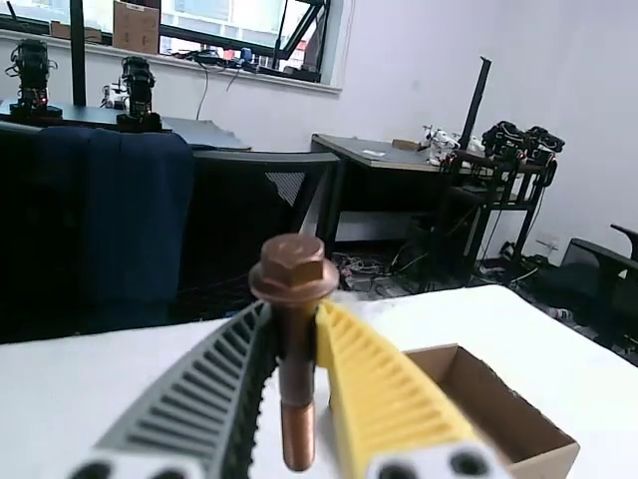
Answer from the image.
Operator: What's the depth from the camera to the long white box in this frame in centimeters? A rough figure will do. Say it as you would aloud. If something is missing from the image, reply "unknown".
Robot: unknown
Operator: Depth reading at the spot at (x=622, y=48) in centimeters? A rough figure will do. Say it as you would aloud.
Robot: Two hundred thirty centimetres
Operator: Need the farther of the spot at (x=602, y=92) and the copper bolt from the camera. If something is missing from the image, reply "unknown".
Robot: The spot at (x=602, y=92)
